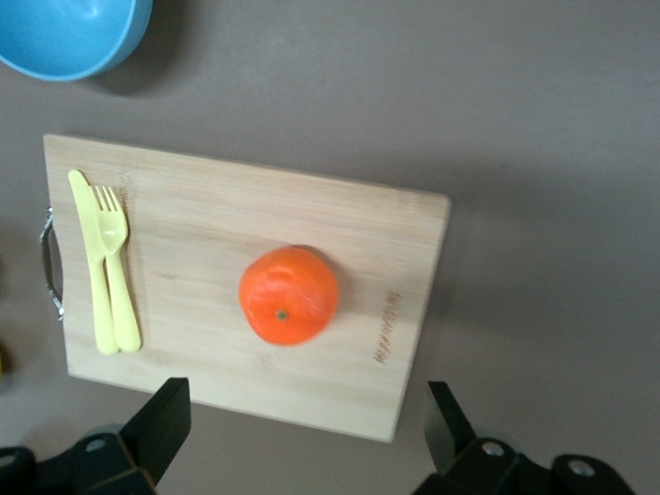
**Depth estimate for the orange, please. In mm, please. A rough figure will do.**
284

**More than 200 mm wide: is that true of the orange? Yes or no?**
No.

